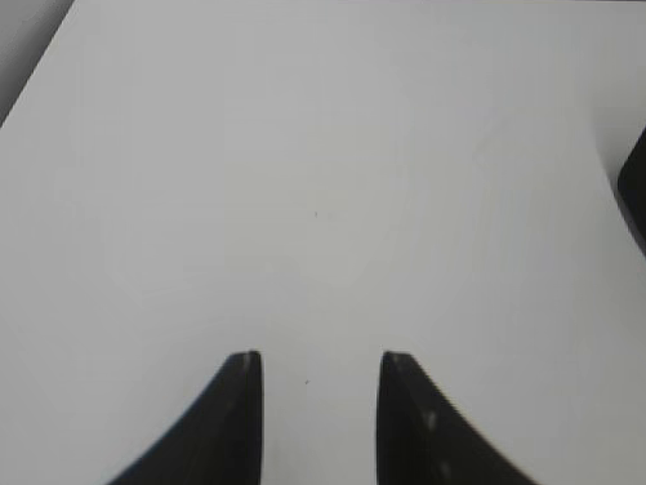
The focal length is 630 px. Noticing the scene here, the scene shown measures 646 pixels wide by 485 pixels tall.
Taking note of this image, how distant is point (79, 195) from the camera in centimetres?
42.3

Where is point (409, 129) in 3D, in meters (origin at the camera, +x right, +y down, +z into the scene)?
(0.066, -0.087, 0.485)

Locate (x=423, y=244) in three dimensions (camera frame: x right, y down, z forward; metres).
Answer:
(0.064, 0.001, 0.405)

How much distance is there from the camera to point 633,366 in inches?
13.79

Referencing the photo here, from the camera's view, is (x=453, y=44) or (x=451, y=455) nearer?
(x=451, y=455)

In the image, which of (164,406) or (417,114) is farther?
(417,114)

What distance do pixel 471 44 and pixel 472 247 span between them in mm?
250

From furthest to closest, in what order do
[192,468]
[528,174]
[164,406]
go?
[528,174]
[164,406]
[192,468]

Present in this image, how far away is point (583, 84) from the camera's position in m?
0.533

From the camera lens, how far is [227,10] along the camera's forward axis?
60.0cm

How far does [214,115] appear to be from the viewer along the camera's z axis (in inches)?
19.27

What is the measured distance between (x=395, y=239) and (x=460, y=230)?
45 mm

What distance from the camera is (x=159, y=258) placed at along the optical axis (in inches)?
15.32

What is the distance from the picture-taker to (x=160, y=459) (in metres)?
0.081

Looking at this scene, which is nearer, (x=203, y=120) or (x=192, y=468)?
(x=192, y=468)

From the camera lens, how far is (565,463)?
31.1 centimetres

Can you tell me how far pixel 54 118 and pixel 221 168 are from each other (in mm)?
142

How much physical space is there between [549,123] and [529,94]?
38 millimetres

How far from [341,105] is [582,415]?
0.949 feet

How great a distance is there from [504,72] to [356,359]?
317 mm

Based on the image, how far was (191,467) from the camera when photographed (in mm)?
79

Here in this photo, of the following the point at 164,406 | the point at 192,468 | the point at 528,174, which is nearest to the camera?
the point at 192,468

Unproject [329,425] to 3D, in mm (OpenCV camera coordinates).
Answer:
(3, 91, 319)
